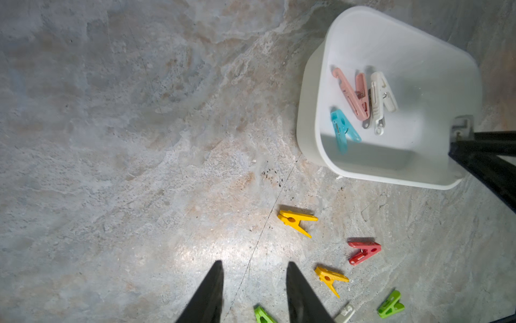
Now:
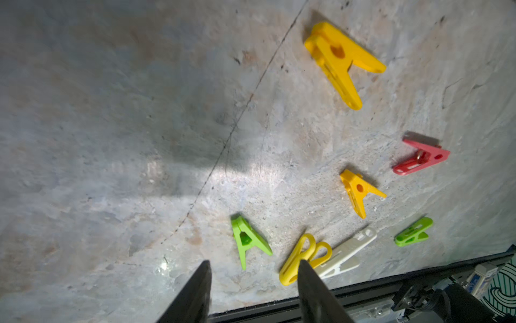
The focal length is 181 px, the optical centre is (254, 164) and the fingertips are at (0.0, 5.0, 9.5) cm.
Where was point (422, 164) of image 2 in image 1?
[366, 255]
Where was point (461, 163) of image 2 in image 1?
[401, 247]
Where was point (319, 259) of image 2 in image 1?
out of view
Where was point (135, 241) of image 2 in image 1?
out of view
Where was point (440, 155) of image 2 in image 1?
[375, 248]
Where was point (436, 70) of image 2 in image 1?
[350, 206]
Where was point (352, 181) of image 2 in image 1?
[320, 275]
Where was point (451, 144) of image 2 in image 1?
[385, 237]
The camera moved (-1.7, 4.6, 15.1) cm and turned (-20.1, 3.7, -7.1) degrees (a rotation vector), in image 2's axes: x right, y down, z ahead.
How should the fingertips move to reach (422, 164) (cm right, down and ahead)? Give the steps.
Same point in image 1: (366, 255)
Lens distortion: small
With the camera's turn undone = (366, 255) rotated by (20.1, -3.7, 7.1) degrees = (333, 194)
Shift in x = 333 - 422 = -89 px
Pixels from centre = 333 - 254 = 79 px
Depth = (focal length · move right - pixels from centre · move ahead) / shift = (181 · (-1.7) - 79 · 15.1) / (-89) = (-307.7 - 1192.9) / (-89) = -1500.6 / (-89) = 16.9 cm
Right of the camera = (x - centre x) · depth / focal length = (422 - 254) · 16.9 / 181 = 15.7 cm
Down from the camera = (y - centre y) · depth / focal length = (164 - 164) · 16.9 / 181 = 0.0 cm
Offset = (right, down, depth) - fingertips = (15.7, 0.0, 16.9) - (0.0, 5.0, 9.5) = (15.7, -5.0, 7.4) cm
Between the fingers? no
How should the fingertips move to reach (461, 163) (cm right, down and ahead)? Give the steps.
Same point in image 1: (401, 247)
Lens distortion: small
With the camera's turn undone = (401, 247) rotated by (20.1, -3.7, 7.1) degrees = (363, 190)
Shift in x = 363 - 461 = -98 px
Pixels from centre = 363 - 254 = 109 px
Depth = (focal length · move right - pixels from centre · move ahead) / shift = (181 · (-1.7) - 109 · 15.1) / (-98) = (-307.7 - 1645.9) / (-98) = -1953.6 / (-98) = 19.9 cm
Right of the camera ≈ 22.9 cm
Down from the camera ≈ -0.2 cm
Offset = (right, down, depth) - fingertips = (22.9, -0.2, 19.9) - (0.0, 5.0, 9.5) = (22.9, -5.2, 10.4) cm
Between the fingers? no
